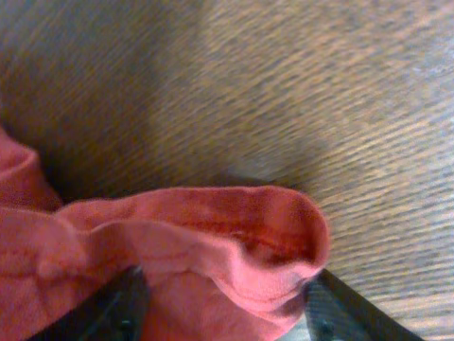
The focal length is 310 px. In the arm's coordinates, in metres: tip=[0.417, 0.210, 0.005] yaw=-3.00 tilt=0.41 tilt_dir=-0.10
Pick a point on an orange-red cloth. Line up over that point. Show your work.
Orange-red cloth: at (226, 244)
Where the gripper would land: (224, 282)
Offset right in the image ≈ 0.000 m
Offset up in the image ≈ 0.015 m
Image right, in the arm's axes = (cos(yaw), sin(yaw)) = (cos(-3.00), sin(-3.00)) = (-0.990, -0.141)
Image up, in the arm's axes = (-sin(yaw), cos(yaw)) = (0.141, -0.990)
Move = offset right × image right + offset up × image up = 0.000 × (-0.990, -0.141) + 0.015 × (0.141, -0.990) = (0.002, -0.015) m
Goal = tip + move = (0.417, 0.210) + (0.002, -0.015) = (0.419, 0.195) m
Length of the move = √(0.002² + (-0.015)²) = 0.015 m
Lined up already (within 0.02 m)? 0.015 < 0.02, so yes
